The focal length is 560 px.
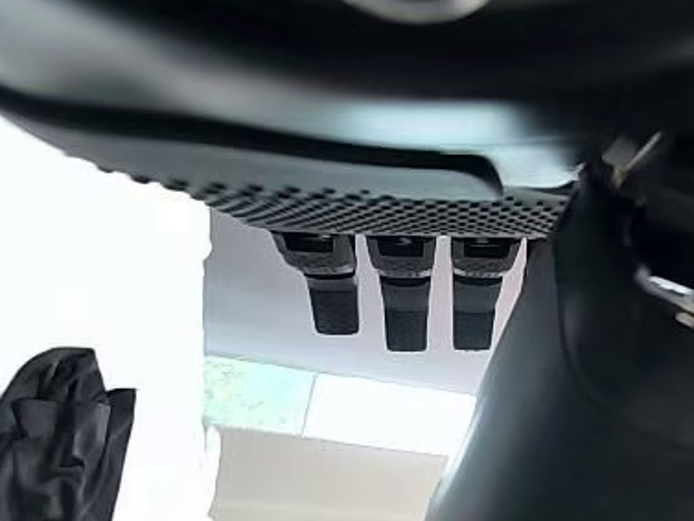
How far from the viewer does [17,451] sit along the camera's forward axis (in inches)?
19.07

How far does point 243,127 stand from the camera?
0.214 feet

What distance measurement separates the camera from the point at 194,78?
2.40 inches

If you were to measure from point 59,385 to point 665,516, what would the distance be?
56.6cm

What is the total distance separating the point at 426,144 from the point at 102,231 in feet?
2.04

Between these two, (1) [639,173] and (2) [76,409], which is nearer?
(1) [639,173]

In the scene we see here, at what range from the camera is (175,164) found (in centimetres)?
7.3

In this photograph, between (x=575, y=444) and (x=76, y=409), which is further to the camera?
(x=76, y=409)

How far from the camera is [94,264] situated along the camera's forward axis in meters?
0.62

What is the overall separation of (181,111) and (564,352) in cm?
4.8

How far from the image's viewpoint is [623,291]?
0.06 metres

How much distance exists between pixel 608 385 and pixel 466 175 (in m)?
0.03

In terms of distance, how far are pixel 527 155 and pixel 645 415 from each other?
3.3 cm

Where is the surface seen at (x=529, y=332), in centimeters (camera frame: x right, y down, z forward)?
(2.3, 0.9, 6.7)

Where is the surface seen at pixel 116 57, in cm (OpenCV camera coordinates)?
(-2.0, -1.8, 6.1)

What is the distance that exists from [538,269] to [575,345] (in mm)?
12

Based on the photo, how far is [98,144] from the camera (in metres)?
0.07

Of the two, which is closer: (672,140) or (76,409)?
(672,140)

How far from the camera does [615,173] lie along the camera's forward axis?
62 millimetres

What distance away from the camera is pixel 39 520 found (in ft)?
1.64

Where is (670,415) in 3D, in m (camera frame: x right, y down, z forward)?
(0.036, 0.017, 0.055)
